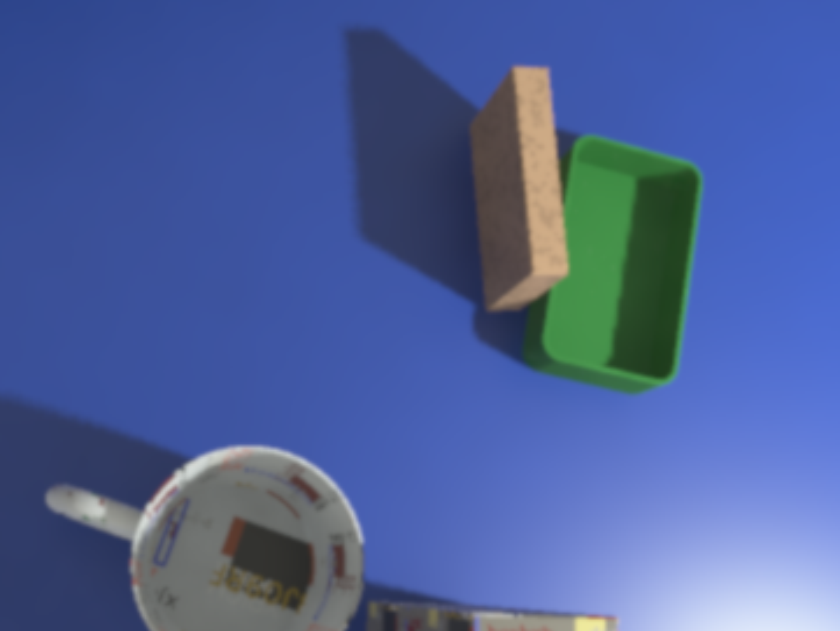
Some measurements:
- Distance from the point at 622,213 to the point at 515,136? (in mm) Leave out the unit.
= 95
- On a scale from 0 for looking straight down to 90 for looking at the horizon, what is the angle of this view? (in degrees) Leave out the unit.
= 21
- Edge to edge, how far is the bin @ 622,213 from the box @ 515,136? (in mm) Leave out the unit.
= 5
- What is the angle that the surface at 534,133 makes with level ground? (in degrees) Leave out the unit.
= 1
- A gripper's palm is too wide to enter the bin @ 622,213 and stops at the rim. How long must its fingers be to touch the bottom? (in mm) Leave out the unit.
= 25
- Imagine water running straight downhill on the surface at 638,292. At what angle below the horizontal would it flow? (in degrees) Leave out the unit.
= 0
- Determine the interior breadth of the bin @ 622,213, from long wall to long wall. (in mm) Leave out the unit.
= 63
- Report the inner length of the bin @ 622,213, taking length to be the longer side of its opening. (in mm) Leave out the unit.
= 109
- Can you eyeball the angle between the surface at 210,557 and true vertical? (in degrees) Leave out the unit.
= 90
